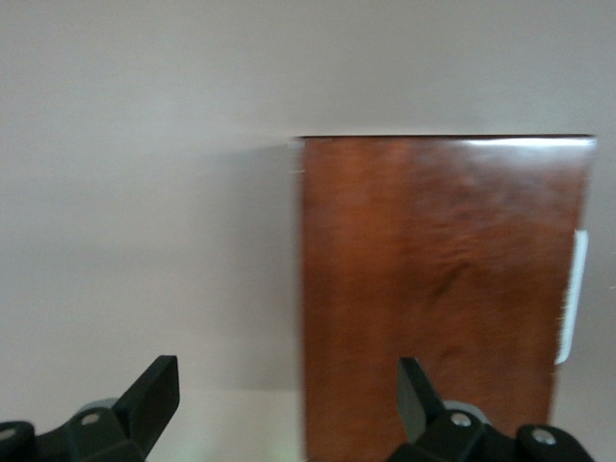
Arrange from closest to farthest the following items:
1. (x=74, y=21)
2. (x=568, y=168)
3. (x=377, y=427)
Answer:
(x=568, y=168)
(x=377, y=427)
(x=74, y=21)

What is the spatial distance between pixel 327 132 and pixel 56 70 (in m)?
0.393

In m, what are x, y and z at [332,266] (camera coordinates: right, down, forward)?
(0.020, 0.029, 0.349)

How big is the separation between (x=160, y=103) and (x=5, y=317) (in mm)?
439

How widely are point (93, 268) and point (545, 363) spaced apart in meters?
0.617

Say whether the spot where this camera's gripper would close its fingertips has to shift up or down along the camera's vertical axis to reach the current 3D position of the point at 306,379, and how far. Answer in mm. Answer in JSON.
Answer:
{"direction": "down", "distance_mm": 84}

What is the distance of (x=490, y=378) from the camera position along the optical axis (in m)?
0.367

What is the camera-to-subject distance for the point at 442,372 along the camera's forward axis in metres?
0.367

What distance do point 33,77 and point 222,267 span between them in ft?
1.243

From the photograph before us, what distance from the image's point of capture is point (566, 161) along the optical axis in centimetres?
32.0

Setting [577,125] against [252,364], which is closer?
[577,125]

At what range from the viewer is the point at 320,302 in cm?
35.8

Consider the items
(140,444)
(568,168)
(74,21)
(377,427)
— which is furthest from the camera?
(74,21)

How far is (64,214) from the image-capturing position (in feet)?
1.857

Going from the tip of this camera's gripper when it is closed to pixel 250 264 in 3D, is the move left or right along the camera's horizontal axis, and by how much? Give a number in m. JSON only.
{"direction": "left", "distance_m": 0.082}

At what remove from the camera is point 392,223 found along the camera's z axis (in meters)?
0.338

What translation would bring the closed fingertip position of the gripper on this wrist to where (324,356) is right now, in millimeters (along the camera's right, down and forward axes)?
(24, 58, 205)

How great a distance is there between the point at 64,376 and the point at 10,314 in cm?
13.6

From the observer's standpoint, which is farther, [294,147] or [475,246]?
[294,147]

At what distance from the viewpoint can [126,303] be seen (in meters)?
0.594

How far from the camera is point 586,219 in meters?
0.541

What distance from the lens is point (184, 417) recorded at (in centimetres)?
63.6

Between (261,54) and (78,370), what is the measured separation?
0.587 m

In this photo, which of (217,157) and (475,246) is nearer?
(475,246)

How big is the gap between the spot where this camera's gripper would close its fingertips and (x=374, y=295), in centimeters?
20.2

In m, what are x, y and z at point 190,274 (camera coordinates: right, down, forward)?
(-0.188, 0.061, 0.579)

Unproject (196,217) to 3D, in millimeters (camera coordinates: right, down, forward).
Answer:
(-171, -27, 559)
